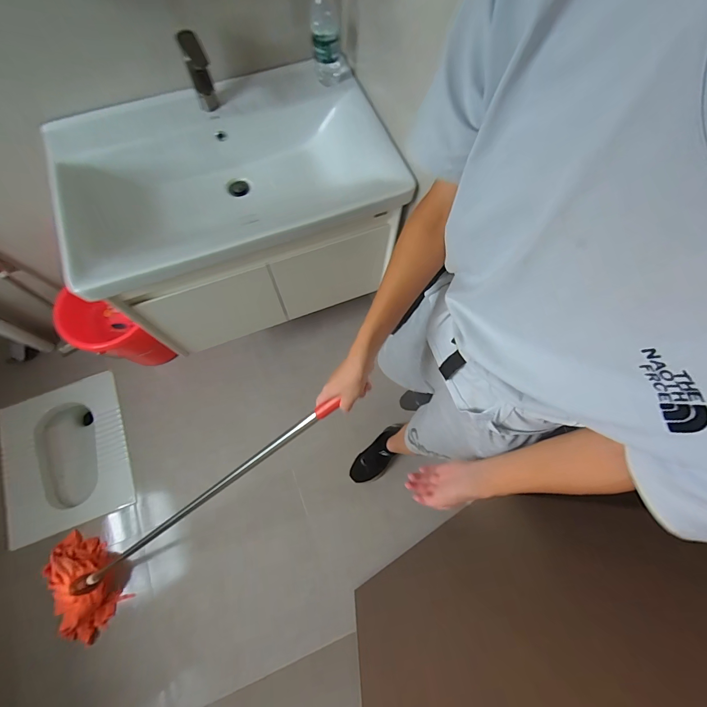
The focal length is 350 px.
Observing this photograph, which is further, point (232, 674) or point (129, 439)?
point (129, 439)

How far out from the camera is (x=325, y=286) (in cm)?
121.6

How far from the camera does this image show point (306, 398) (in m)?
1.476

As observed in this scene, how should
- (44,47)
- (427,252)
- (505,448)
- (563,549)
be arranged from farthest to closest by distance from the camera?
(44,47), (563,549), (505,448), (427,252)

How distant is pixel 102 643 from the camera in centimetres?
127.3

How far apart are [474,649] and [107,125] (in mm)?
1351

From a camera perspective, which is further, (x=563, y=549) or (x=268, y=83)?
(x=268, y=83)

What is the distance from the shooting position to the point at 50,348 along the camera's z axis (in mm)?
1509

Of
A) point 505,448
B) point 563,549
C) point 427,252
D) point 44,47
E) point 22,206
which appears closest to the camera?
point 427,252

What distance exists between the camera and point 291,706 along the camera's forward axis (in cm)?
107.6

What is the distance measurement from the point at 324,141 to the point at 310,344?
72.7cm

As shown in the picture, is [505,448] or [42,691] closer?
[505,448]

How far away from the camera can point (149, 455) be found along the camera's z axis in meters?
1.501

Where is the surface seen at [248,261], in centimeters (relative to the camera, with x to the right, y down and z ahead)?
(-26.3, -23.1, 88.3)

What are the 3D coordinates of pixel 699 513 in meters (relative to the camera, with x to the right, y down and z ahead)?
(0.289, 0.133, 0.293)

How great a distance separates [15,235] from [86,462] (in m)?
0.921

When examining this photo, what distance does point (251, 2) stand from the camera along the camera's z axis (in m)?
0.741

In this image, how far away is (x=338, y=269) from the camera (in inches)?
46.24

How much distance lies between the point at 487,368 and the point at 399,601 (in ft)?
1.945

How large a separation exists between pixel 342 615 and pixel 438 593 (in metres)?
0.710

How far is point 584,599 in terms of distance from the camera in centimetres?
61.0

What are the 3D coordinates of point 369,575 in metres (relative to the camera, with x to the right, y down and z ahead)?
(0.057, 0.804, 1.287)

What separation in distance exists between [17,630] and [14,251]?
1.383 metres
